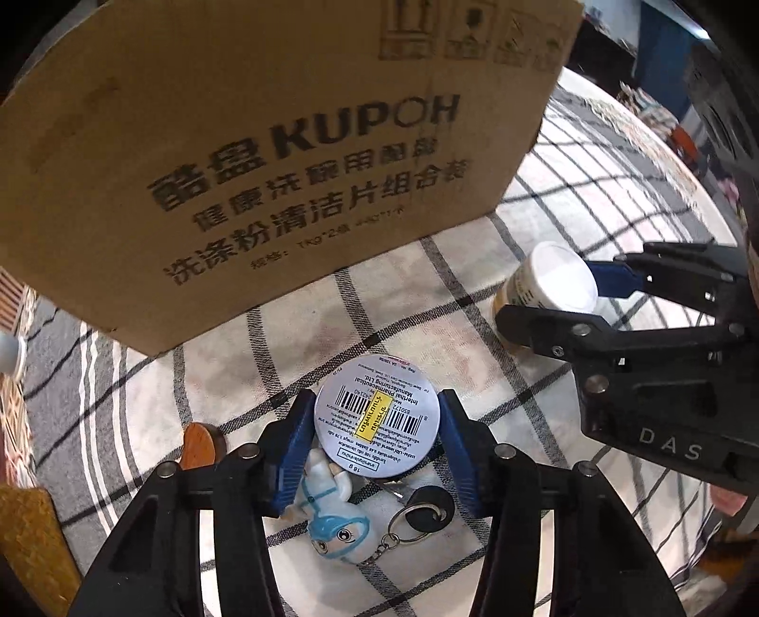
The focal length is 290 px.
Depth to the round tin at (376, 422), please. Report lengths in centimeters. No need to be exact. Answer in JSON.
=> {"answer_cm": 10}
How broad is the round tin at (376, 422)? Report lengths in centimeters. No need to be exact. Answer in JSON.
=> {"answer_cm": 5}
